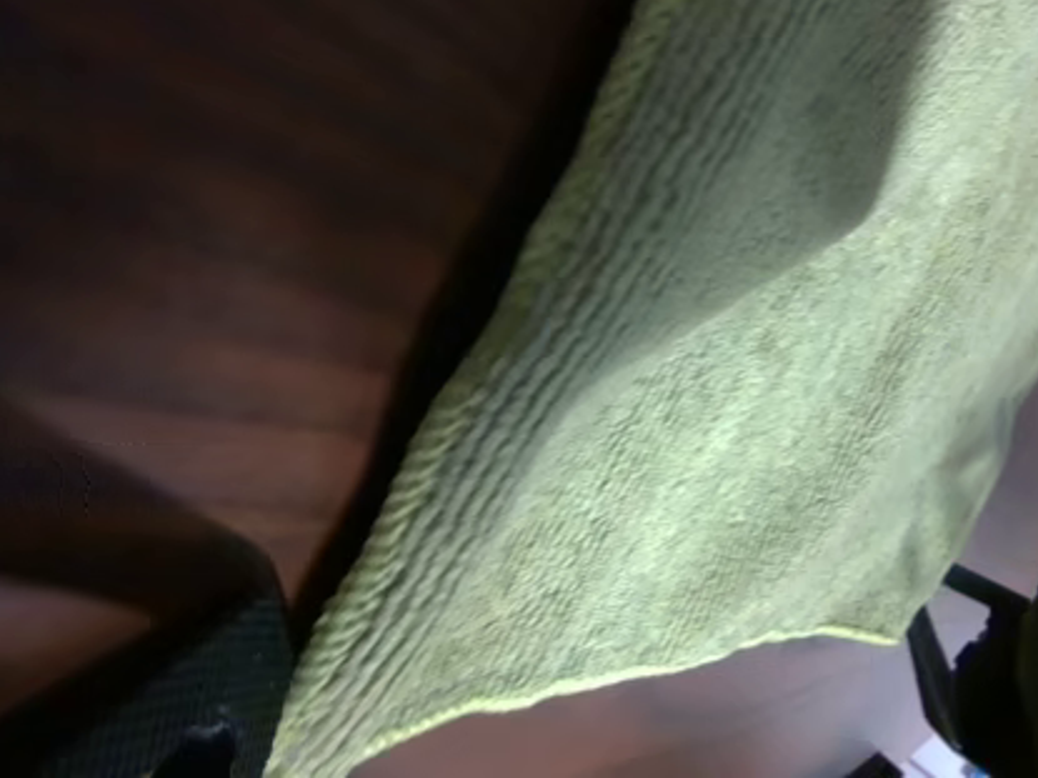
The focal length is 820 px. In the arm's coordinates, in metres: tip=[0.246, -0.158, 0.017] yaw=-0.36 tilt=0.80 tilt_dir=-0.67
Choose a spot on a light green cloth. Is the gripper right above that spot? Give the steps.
Light green cloth: pixel (911, 103)
Spot straight below the gripper: (503, 498)
Offset right in the picture ≈ 0.093 m
Offset up in the picture ≈ 0.029 m
Picture right, in the arm's axes = (cos(yaw), sin(yaw)) = (cos(-0.36), sin(-0.36)) = (0.936, -0.352)
Picture up, in the arm's axes = (-sin(yaw), cos(yaw)) = (0.352, 0.936)
Move = offset right × picture right + offset up × picture up = 0.093 × (0.936, -0.352) + 0.029 × (0.352, 0.936) = (0.097, -0.006) m
Goal = tip + move = (0.246, -0.158) + (0.097, -0.006) = (0.343, -0.164) m
Distance to move = √(0.097² + (-0.006)²) = 0.097 m
Lined up (within 0.02 m)? 0.097 ≥ 0.02, so no
